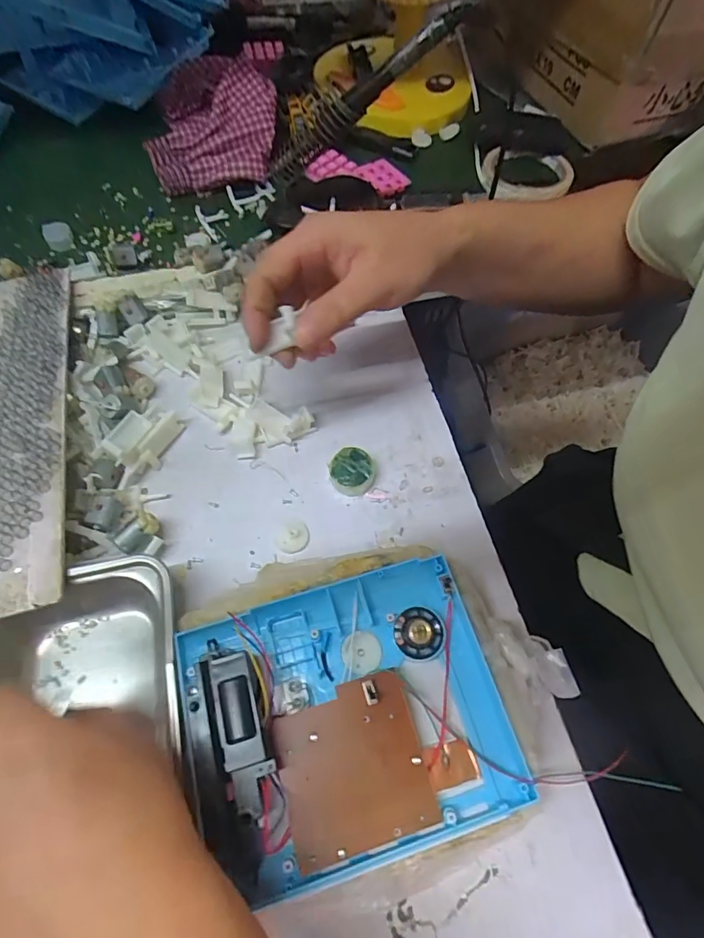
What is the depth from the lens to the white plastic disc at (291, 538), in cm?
33.7
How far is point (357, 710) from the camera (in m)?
0.23
